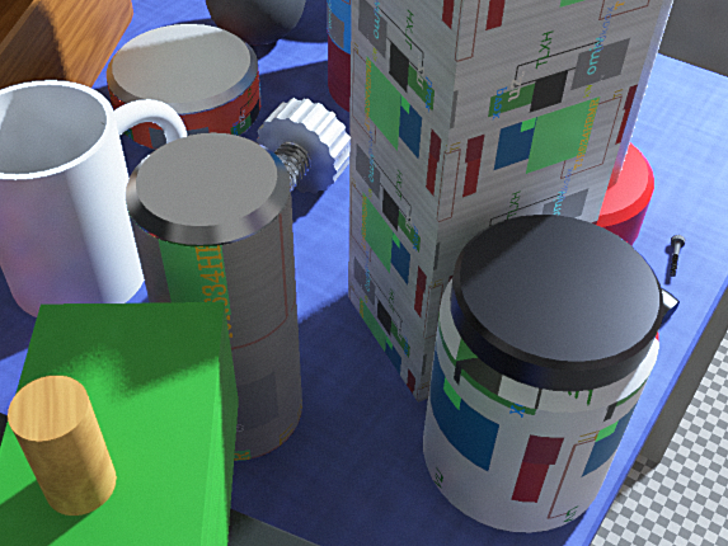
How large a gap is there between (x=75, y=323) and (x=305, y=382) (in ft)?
0.515

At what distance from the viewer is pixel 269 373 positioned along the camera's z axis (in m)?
0.328

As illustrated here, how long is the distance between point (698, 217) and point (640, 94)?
0.106 metres

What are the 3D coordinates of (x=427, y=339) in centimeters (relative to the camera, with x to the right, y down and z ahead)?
(2.5, 2.7, 35.6)

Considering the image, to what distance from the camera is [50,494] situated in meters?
0.205

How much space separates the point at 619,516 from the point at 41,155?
872mm

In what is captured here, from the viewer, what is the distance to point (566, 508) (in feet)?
1.091

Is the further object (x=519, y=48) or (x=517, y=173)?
(x=517, y=173)

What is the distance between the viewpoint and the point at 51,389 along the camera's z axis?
0.643 ft

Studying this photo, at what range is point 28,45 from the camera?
45.4 cm

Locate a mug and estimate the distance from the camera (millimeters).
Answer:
(61, 207), 364 millimeters

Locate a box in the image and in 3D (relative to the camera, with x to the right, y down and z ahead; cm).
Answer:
(484, 81), at (3.7, -5.8, 27.1)

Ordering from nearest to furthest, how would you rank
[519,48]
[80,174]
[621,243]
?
[519,48]
[621,243]
[80,174]

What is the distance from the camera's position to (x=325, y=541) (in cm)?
34.3

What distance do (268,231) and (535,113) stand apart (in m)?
0.095

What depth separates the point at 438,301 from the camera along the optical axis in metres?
0.341

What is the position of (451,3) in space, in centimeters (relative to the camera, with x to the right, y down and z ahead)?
(2.5, -7.6, 25.1)

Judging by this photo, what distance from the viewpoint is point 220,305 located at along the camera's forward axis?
0.843 feet

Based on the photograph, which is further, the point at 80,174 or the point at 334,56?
the point at 334,56

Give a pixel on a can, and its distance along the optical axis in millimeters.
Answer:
(188,80), 486 millimeters
